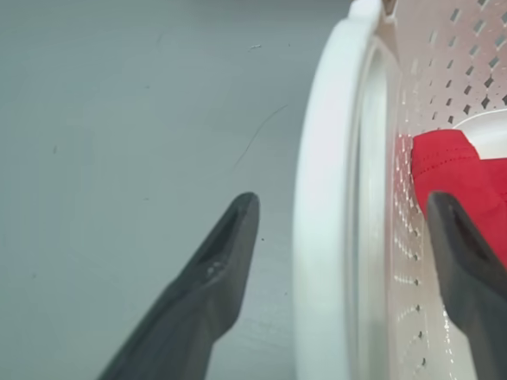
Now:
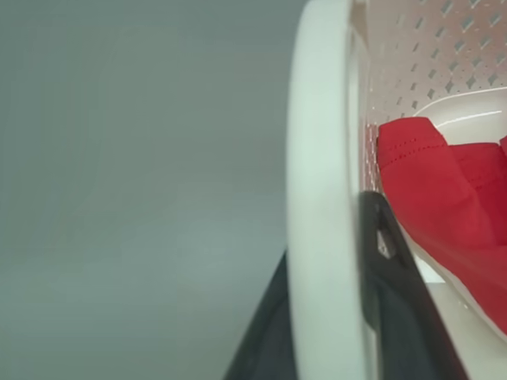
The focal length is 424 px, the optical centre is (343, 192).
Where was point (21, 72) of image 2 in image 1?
[3, 183]
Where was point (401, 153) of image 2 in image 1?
moved
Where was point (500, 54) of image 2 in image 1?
moved
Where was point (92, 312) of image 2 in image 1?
out of view
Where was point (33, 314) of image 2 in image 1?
out of view
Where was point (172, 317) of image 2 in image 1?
out of view
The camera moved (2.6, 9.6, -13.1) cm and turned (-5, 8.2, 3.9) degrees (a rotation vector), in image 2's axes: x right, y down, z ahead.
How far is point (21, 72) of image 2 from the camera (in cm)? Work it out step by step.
Match in image 1: (3, 183)
Lens distortion: too large to triangulate
Estimated depth: about 36.7 cm
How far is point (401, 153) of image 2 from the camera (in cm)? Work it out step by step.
Match in image 1: it moved, so can't triangulate
Estimated depth: about 15.9 cm
